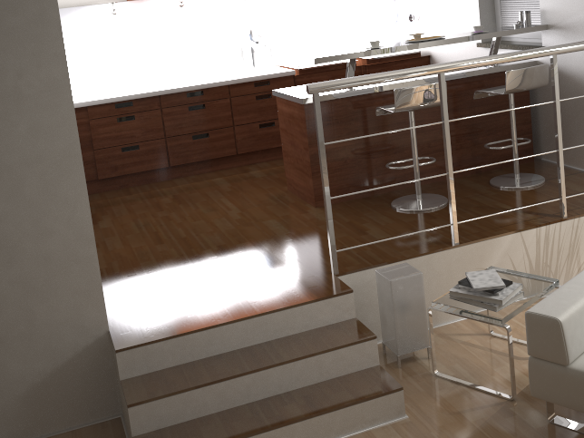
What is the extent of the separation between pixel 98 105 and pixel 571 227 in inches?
154

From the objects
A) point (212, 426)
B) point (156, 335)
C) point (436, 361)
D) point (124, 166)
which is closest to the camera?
point (212, 426)

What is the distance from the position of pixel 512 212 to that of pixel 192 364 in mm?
2289

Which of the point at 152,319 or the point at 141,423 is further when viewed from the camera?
the point at 152,319

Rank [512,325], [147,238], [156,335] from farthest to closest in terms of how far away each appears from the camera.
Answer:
[147,238] → [512,325] → [156,335]

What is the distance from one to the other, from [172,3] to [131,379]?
14.3 ft

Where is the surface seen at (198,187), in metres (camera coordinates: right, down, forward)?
(-0.78, -0.27, 6.65)

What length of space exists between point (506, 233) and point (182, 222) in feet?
7.44

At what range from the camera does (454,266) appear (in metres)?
4.63

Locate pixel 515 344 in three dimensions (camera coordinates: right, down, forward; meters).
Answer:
(1.20, 0.66, 4.37)

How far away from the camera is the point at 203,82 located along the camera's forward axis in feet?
23.0

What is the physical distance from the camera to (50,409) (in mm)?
4048

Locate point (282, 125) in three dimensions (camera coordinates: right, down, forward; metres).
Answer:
(-0.07, -0.71, 6.02)

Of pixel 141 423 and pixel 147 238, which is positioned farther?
pixel 147 238

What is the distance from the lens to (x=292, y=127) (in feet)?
19.0

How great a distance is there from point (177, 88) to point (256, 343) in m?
3.34

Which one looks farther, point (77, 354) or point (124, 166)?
point (124, 166)

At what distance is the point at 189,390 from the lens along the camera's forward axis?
12.2 feet

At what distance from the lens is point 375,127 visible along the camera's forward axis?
5.67 m

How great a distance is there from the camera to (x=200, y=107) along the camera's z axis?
22.8 ft

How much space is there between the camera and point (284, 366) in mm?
3844

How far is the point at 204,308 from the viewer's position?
4160 millimetres

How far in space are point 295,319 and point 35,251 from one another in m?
1.30
